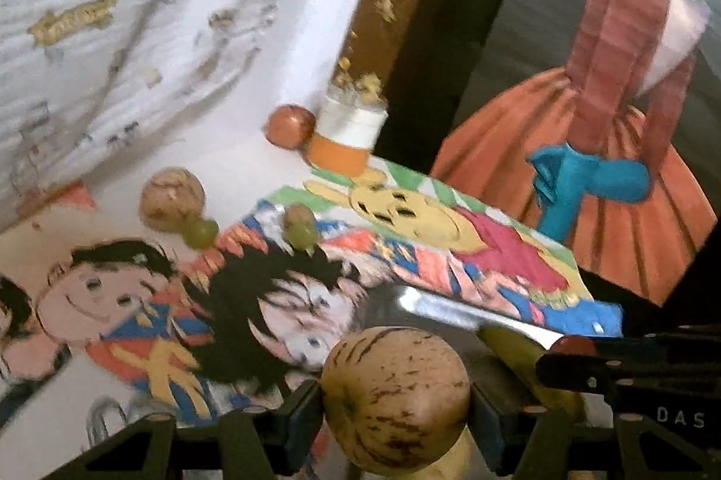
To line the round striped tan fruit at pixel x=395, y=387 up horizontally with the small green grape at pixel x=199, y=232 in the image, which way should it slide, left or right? left
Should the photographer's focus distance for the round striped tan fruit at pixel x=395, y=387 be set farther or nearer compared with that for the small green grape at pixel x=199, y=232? nearer
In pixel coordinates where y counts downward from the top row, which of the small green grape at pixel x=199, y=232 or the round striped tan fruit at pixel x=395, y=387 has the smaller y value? the small green grape
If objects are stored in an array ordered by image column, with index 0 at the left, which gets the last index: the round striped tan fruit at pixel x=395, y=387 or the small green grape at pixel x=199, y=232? the round striped tan fruit
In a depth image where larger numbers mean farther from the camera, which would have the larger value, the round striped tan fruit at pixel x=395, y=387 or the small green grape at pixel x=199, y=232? the small green grape
